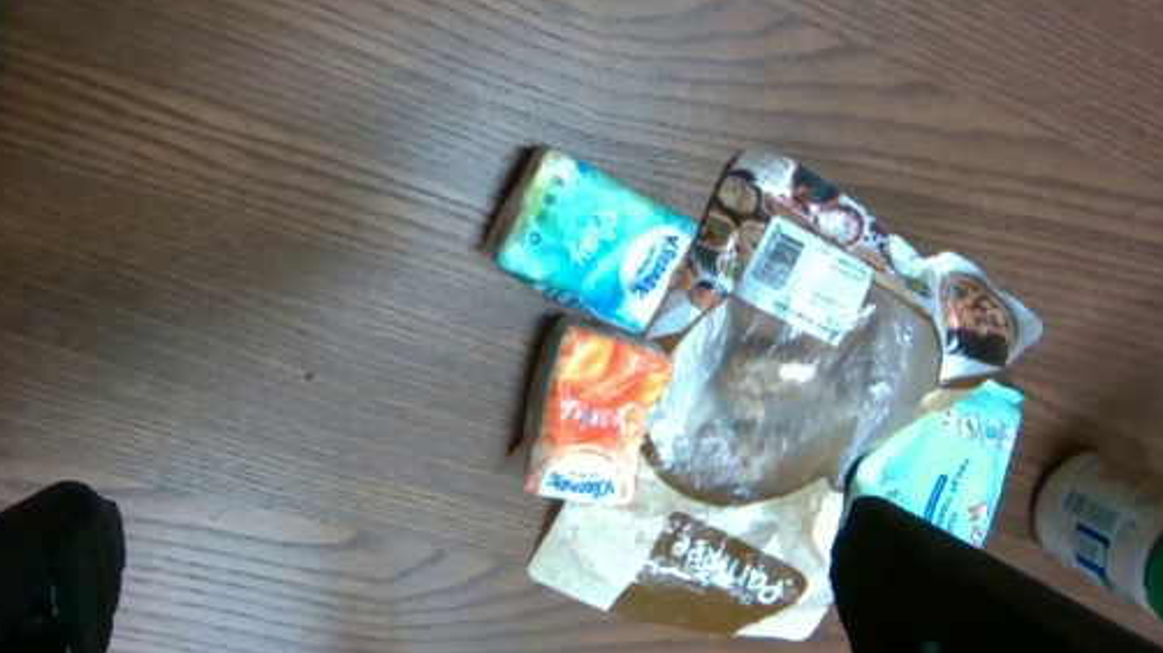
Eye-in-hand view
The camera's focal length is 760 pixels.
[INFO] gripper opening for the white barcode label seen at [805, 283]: 5 centimeters
